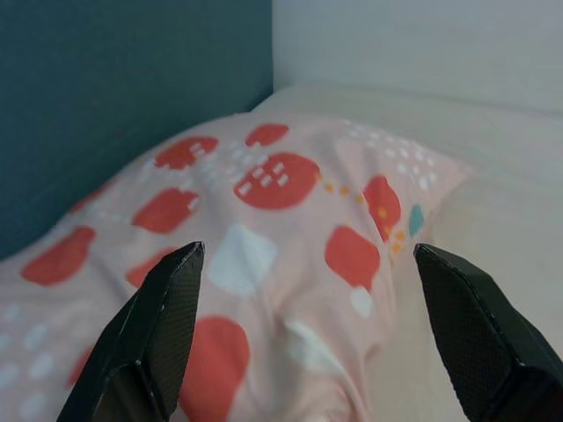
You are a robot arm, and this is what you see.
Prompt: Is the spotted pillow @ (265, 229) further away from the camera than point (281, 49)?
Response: no

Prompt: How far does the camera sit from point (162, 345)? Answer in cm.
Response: 7.5

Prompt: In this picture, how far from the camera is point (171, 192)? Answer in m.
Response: 0.324

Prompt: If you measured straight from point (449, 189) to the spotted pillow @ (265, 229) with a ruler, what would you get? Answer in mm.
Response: 252

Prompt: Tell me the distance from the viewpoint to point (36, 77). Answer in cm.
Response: 34.0

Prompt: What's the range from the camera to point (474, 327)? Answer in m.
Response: 0.078

